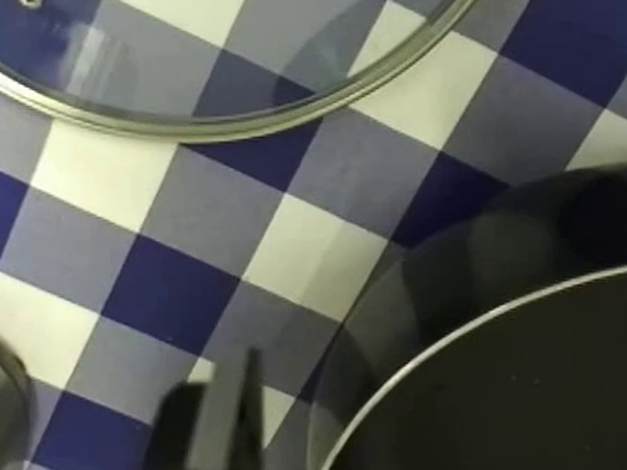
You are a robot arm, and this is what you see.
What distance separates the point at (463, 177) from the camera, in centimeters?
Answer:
39.8 cm, roughly.
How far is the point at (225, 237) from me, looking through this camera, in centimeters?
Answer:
The depth is 41.4 cm.
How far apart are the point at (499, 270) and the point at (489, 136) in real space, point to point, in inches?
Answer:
It comes to 3.4 in.
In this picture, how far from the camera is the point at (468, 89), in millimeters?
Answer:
Close to 384 mm.
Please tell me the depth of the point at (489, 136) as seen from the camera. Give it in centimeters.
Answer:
39.0 cm, roughly.
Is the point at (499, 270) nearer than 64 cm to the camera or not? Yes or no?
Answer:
yes
